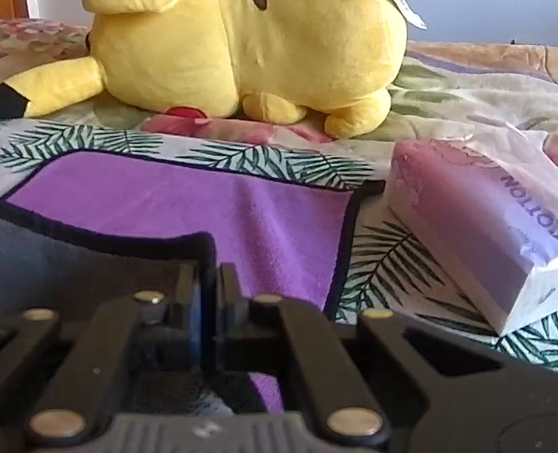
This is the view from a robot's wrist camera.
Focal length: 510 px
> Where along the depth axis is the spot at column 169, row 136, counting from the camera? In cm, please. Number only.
47.6
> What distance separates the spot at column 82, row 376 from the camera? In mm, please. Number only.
66
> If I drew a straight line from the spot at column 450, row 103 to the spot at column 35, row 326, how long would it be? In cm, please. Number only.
60.1
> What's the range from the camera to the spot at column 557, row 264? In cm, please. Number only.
25.7
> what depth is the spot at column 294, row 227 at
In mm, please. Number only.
356
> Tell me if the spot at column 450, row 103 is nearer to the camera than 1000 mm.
Yes
